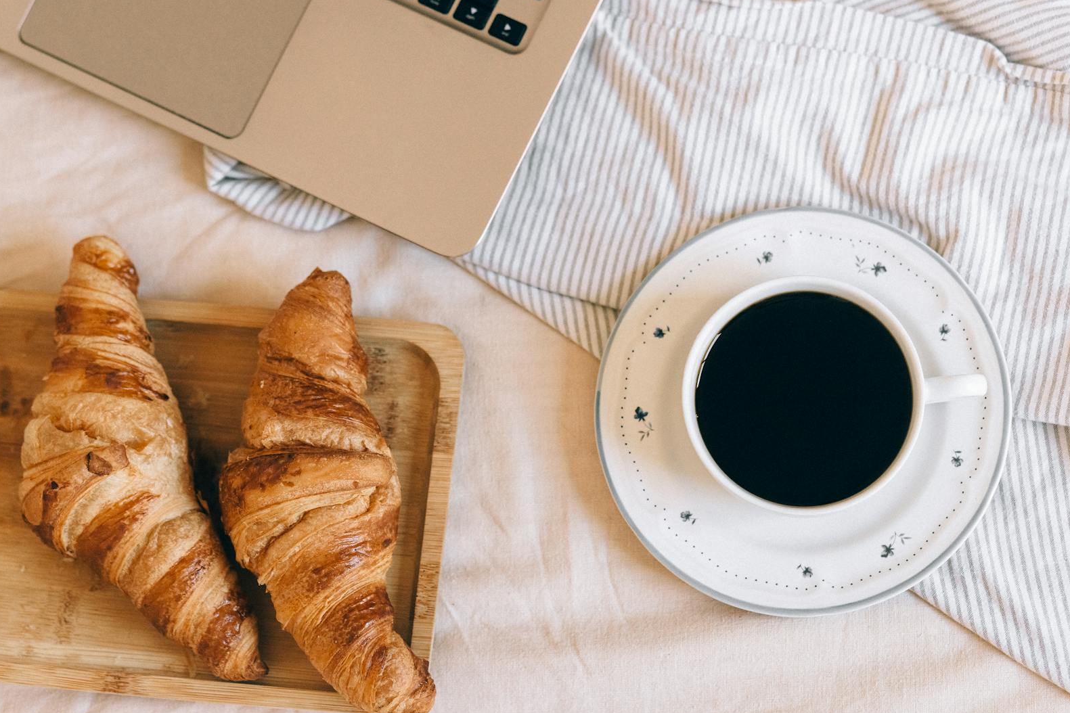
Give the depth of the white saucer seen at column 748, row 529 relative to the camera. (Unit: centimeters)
49.2

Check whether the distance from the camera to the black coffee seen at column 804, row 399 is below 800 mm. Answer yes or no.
yes

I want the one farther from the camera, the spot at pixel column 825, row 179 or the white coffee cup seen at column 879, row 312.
spot at pixel column 825, row 179

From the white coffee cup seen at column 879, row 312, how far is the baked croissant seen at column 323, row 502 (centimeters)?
21.9

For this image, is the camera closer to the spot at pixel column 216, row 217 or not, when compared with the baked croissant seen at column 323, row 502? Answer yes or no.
no

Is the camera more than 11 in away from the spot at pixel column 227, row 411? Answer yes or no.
yes

